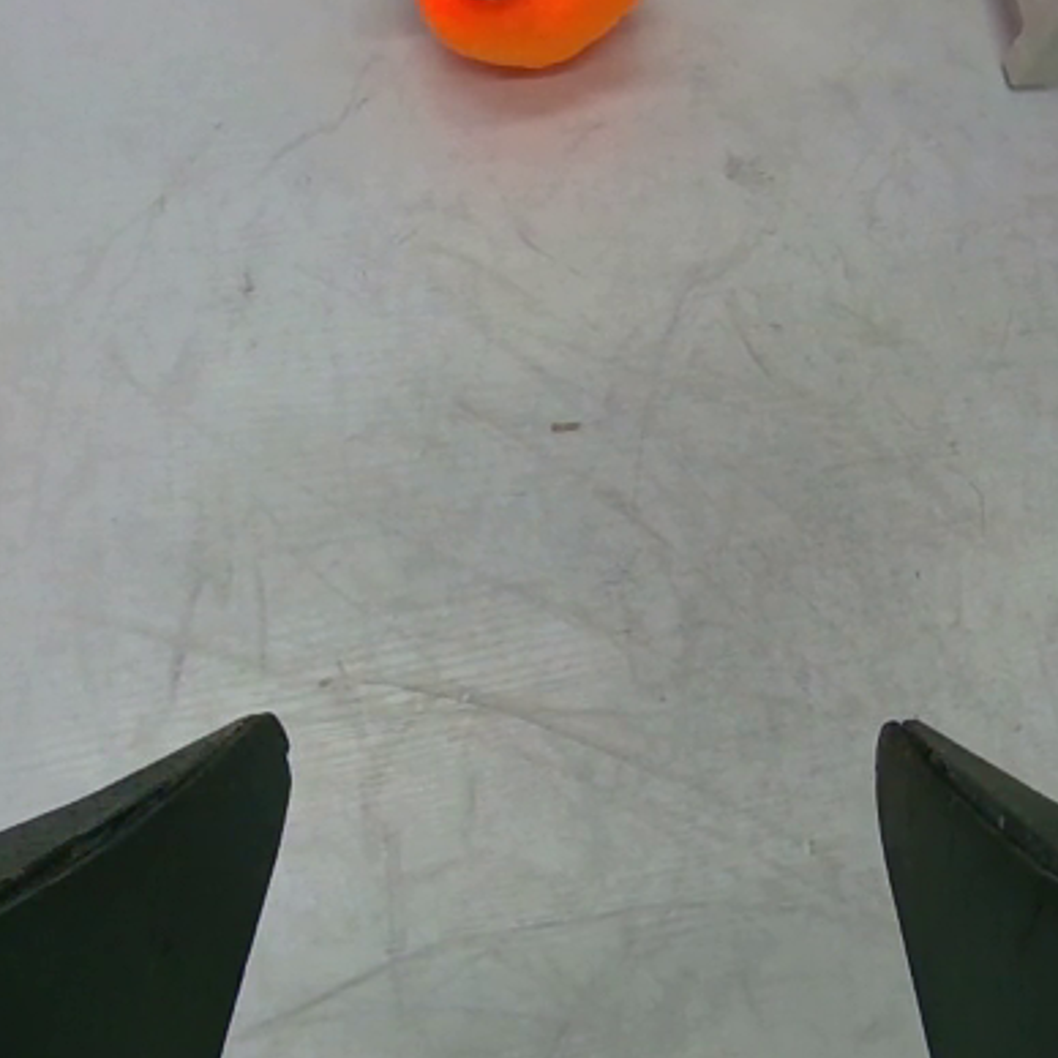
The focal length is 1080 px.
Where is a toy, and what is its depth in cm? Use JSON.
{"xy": [508, 6], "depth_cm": 35.8}
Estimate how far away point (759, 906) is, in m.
0.360
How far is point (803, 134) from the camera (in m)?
0.423
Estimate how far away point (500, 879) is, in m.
0.350
